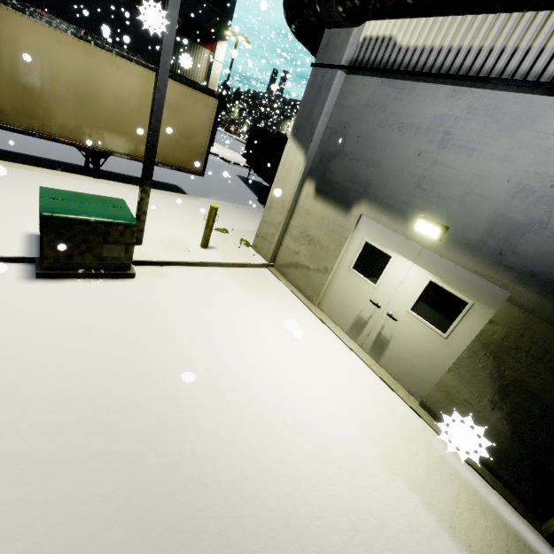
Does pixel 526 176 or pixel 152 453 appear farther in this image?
pixel 526 176

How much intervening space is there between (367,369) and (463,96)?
5045mm

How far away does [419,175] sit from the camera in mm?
5172

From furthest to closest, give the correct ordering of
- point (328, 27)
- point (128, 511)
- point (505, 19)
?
point (328, 27), point (505, 19), point (128, 511)

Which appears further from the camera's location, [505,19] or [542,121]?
[505,19]

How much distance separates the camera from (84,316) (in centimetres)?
430

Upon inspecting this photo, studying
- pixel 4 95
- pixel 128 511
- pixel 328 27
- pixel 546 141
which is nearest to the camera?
pixel 128 511

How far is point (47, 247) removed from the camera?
4541mm

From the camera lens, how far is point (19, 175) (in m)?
7.48

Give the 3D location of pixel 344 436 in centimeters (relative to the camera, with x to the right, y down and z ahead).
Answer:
(96, 229, 404)

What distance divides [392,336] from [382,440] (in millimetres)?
2035

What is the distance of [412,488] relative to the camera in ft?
12.2

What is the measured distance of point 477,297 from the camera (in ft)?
15.0

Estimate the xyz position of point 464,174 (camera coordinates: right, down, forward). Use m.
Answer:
(3.05, -1.67, 4.63)

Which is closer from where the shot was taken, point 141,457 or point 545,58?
point 141,457

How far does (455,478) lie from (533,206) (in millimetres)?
4044

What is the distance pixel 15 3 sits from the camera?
21.1 ft

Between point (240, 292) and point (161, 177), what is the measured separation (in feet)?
31.7

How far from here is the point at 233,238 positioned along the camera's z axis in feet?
29.4

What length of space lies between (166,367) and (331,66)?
700 cm

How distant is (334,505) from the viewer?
3.19m

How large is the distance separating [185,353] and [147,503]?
6.51 ft

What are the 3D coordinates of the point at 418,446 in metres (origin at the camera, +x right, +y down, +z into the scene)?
(2.20, 2.63, 4.40)
